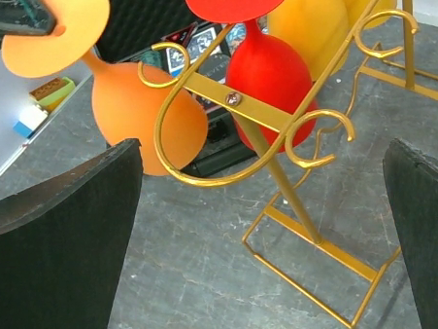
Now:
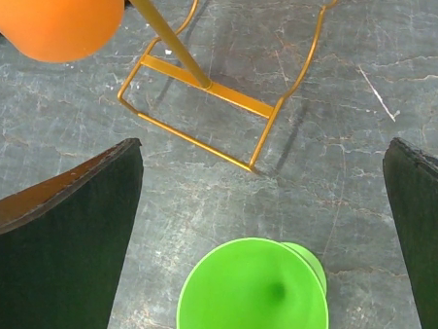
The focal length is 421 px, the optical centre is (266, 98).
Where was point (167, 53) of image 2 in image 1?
[284, 202]
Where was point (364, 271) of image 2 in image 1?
out of view
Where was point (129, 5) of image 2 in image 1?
[257, 156]
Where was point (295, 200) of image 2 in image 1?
out of view
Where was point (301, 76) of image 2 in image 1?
hidden
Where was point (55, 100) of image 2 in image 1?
[188, 231]
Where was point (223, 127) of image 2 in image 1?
[328, 280]
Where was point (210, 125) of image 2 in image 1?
[316, 275]
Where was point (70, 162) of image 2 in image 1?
[192, 289]
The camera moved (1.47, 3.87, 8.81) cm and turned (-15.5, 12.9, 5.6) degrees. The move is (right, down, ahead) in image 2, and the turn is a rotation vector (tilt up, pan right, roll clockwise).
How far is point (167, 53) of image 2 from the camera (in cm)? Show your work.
Same point in image 1: (284, 202)
Lens distortion: small
Without the rotation = (284, 202) rotated by (15.5, -12.9, -5.6) degrees = (193, 89)
Parallax in y = 89 - 53 = 36 px
Pixels from centre = 89 - 98 = -9 px
Depth = (focal length * move down - pixels from centre * move ahead) / parallax = (421 * 3.87 - (-9) * 8.81) / 36 = (1629.27 - (-79.29)) / 36 = 1708.56 / 36 = 47.5 cm
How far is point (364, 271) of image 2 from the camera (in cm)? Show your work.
Same point in image 1: out of view, so can't triangulate
Estimated depth ~ 37.5 cm
